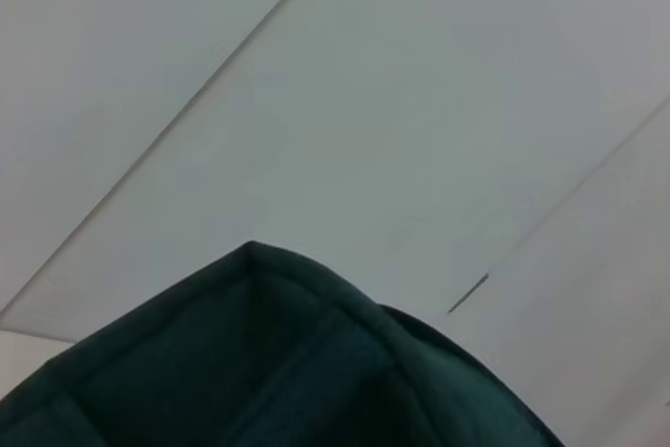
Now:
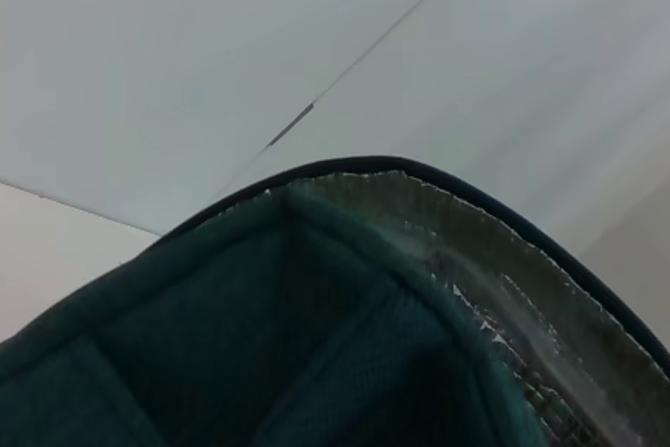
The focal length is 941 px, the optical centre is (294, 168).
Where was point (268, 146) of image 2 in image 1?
[448, 314]
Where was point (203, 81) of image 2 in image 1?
[390, 272]
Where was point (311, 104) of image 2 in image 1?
[486, 276]
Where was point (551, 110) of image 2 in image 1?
out of view
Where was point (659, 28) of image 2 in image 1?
out of view
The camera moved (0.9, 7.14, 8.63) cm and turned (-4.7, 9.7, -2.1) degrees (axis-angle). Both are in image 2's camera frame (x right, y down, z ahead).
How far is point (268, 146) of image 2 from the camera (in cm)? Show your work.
In image 1: (448, 314)
Lens distortion: small
Corrected for the turn = (448, 314) rotated by (4.7, -9.7, 2.1) degrees = (283, 237)
Parallax in y = 237 - 146 = 91 px
Pixels from centre = 237 - 168 = 69 px
Depth = (focal length * move down - pixels from centre * move ahead) / parallax = (941 * 7.14 - 69 * 8.63) / 91 = (6718.74 - 595.47) / 91 = 6123.27 / 91 = 67.3 cm
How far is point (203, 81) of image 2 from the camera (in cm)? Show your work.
In image 1: (390, 272)
Lens distortion: small
Corrected for the turn = (390, 272) rotated by (4.7, -9.7, 2.1) degrees = (228, 195)
Parallax in y = 195 - 81 = 114 px
Pixels from centre = 195 - 168 = 27 px
Depth = (focal length * move down - pixels from centre * move ahead) / parallax = (941 * 7.14 - 27 * 8.63) / 114 = (6718.74 - 233.01) / 114 = 6485.73 / 114 = 56.9 cm
